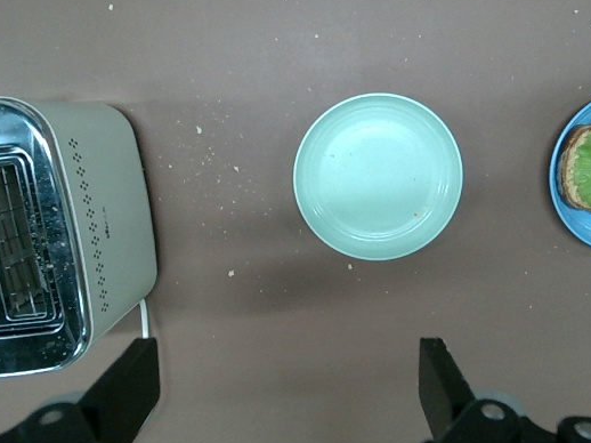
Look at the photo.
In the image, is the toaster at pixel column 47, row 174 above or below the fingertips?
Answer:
above
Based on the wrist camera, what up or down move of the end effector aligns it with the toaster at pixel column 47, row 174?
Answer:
up 4.8 cm
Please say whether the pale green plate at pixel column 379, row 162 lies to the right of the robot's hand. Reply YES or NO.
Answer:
YES
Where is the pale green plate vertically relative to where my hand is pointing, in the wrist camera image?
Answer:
up 5.0 cm
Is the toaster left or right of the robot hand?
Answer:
left
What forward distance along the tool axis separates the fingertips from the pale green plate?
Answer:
38.0 cm
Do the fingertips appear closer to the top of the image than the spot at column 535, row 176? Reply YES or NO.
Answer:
NO
